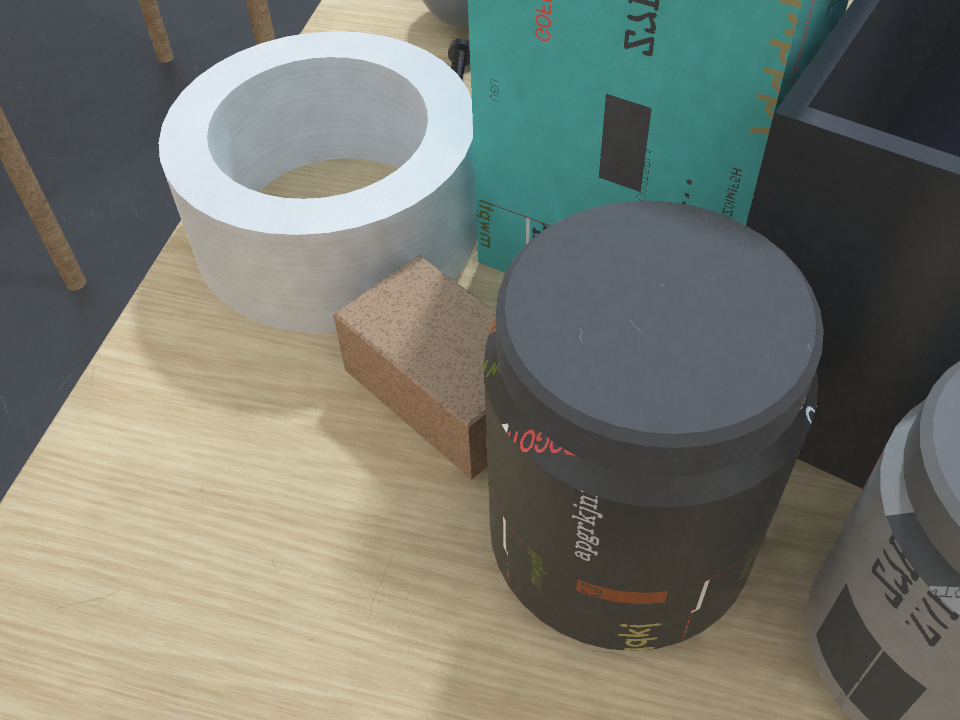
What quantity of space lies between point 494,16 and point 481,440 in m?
0.12

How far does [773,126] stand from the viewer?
23.3cm

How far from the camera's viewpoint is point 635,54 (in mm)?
268

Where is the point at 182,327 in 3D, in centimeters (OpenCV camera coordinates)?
(-10.5, -1.1, 35.3)

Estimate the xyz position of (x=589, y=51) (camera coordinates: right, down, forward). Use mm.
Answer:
(30, -85, 275)

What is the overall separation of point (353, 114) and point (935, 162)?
0.23m

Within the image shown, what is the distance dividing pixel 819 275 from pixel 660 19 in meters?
0.08

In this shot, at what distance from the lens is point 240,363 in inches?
13.46

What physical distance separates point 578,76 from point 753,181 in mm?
57

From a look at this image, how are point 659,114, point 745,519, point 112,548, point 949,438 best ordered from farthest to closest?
point 112,548, point 659,114, point 745,519, point 949,438

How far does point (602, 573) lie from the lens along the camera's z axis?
23.7 centimetres

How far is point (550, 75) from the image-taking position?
0.29m

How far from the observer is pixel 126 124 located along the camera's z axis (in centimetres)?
165.1

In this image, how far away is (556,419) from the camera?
204 mm

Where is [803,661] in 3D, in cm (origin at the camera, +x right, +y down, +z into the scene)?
(8.8, 8.2, 27.3)

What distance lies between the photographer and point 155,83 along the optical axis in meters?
1.72

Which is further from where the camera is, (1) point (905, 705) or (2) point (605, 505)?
(1) point (905, 705)

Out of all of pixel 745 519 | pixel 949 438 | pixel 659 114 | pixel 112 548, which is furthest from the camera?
pixel 112 548

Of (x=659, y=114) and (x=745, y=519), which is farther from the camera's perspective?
(x=659, y=114)

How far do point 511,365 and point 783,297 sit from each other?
62mm

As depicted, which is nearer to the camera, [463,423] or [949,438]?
[949,438]

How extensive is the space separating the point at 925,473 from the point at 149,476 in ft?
0.74

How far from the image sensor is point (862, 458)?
0.30m
